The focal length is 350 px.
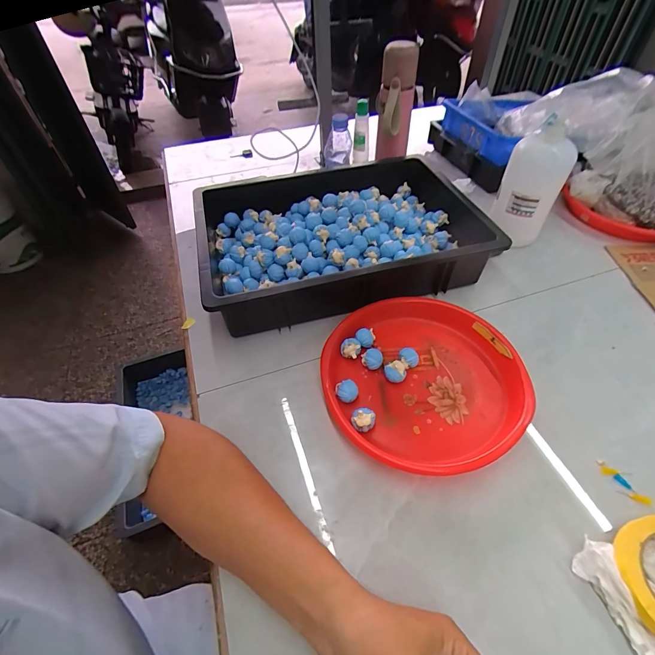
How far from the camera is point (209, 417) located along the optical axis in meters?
0.455

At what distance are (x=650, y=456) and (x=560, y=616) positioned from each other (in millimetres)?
210

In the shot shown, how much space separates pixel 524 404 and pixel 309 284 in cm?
29.8

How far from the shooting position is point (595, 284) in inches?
22.82

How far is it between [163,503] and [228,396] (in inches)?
6.26

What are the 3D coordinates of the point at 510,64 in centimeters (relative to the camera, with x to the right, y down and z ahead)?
(105.7, -151.7, 203.3)

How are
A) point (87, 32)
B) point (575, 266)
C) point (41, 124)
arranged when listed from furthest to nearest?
point (87, 32)
point (41, 124)
point (575, 266)

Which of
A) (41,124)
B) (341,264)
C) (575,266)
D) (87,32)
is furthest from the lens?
(87,32)

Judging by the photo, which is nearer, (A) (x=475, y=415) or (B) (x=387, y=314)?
(A) (x=475, y=415)

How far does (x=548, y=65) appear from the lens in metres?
1.875

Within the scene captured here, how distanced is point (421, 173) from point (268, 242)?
13.43 inches

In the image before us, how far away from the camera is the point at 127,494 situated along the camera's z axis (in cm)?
32.2

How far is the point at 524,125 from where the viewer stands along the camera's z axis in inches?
30.39

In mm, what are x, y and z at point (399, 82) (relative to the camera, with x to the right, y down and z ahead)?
(128, -440, 631)

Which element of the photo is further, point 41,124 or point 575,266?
point 41,124

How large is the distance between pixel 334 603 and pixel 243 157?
3.010 ft

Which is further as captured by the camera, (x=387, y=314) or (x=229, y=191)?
(x=229, y=191)

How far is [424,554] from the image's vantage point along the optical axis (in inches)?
13.69

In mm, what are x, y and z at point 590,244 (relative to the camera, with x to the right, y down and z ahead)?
(483, -153, 648)

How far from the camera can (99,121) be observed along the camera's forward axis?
2.123 meters

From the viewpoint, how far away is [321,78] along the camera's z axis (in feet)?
2.474

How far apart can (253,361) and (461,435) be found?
0.948 ft

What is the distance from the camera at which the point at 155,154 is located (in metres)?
2.226
